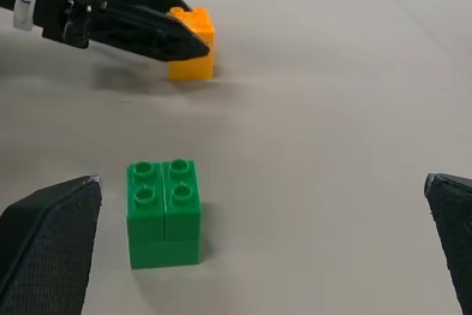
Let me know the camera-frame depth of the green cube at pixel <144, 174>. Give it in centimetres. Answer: 20.1 centimetres
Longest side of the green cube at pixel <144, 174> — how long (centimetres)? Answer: 3.5 centimetres
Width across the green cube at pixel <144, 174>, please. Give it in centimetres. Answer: 1.5 centimetres
